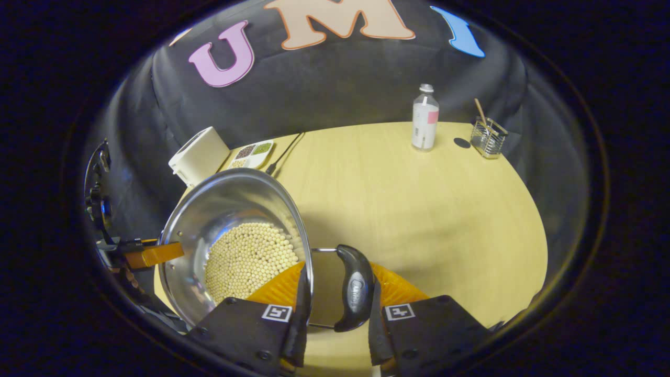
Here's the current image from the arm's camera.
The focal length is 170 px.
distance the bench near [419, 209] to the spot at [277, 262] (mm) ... 261
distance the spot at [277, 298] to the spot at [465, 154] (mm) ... 507
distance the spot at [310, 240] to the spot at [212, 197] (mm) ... 190
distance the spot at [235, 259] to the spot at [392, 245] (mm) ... 254
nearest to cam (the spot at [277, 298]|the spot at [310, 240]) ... spot at [277, 298]
